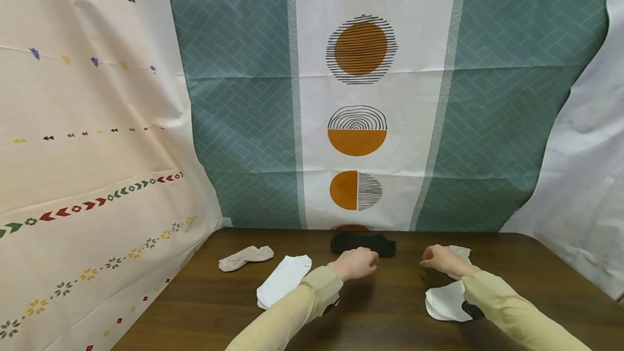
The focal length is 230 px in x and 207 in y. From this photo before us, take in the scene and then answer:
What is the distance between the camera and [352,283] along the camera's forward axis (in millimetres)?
555

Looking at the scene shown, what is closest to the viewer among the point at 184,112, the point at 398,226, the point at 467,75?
the point at 467,75

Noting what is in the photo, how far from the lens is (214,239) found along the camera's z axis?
2.442 ft

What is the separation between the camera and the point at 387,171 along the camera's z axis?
0.619m

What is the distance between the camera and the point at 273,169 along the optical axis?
646mm

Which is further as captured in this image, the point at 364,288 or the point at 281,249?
the point at 281,249

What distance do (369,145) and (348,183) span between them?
0.138 meters

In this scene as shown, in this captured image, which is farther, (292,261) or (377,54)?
(292,261)

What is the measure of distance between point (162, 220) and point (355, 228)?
547 mm

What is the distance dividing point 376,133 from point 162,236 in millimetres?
618

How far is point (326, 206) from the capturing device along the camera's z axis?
712 millimetres

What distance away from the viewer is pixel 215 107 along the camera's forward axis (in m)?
0.572

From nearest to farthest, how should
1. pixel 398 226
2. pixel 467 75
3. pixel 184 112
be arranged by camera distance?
pixel 467 75
pixel 184 112
pixel 398 226

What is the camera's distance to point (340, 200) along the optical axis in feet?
2.274

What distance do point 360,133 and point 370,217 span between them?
29.4 cm

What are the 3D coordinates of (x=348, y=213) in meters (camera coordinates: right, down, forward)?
(0.104, 0.129, 0.713)

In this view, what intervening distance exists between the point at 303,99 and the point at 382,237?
487 mm

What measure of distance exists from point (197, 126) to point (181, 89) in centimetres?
9.7

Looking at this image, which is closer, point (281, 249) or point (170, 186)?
point (170, 186)

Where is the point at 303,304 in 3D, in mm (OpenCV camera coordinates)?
(-18, 224, 361)

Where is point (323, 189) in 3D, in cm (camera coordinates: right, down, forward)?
(2.4, 4.4, 69.2)

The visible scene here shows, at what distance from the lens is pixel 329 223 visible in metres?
0.750

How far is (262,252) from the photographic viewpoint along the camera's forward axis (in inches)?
25.47
